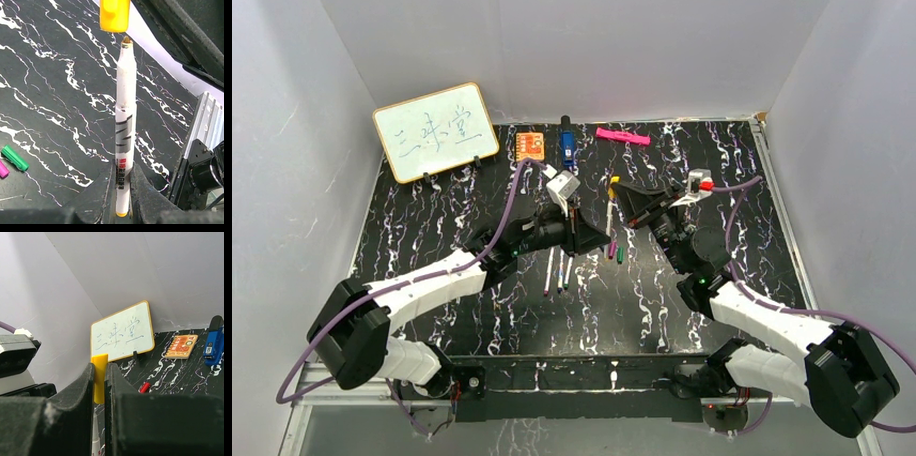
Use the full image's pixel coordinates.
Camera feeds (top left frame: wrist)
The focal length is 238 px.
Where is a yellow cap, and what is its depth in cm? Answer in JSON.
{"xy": [115, 11], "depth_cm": 8.2}
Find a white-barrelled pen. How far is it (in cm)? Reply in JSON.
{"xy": [125, 114], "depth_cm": 11.1}
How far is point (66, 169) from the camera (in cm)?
35.3
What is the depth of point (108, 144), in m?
0.417
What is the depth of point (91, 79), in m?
0.455
